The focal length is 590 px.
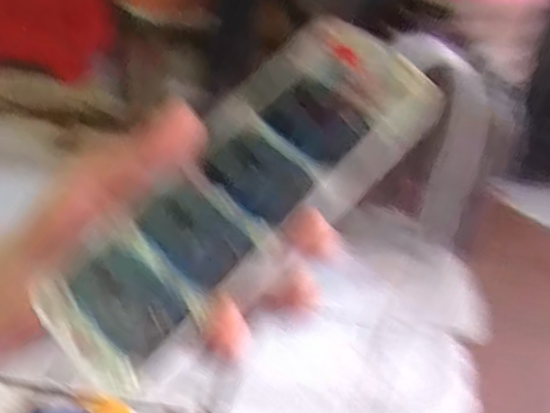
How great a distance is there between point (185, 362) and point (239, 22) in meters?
0.700

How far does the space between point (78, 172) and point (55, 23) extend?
1.623 meters

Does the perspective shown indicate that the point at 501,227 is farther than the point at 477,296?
Yes

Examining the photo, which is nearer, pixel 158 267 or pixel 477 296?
pixel 158 267

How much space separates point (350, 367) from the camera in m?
1.247

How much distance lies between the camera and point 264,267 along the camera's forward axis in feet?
0.873

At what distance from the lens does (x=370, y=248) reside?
4.975 feet

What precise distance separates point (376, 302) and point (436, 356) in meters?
0.168

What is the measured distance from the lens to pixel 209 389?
109.6cm

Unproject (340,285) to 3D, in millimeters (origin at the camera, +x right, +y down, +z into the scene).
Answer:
(148, 177, 1338)

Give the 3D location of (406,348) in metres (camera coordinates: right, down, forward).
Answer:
(0.277, 0.299, 1.256)

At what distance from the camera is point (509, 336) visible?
4.460ft

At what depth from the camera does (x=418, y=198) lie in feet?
1.770

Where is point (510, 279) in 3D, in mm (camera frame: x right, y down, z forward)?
(591, 184, 1509)

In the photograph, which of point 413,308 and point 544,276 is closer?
point 413,308

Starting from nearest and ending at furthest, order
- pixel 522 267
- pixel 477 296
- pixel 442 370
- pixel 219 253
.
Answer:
pixel 219 253, pixel 442 370, pixel 477 296, pixel 522 267

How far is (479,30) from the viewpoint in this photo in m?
1.119

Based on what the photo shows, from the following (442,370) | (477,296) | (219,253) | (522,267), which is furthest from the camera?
(522,267)

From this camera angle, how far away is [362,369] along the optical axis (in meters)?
1.242

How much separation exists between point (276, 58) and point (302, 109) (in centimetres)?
3.7

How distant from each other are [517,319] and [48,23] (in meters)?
1.497

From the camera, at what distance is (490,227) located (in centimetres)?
152.8

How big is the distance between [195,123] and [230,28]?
3.526ft
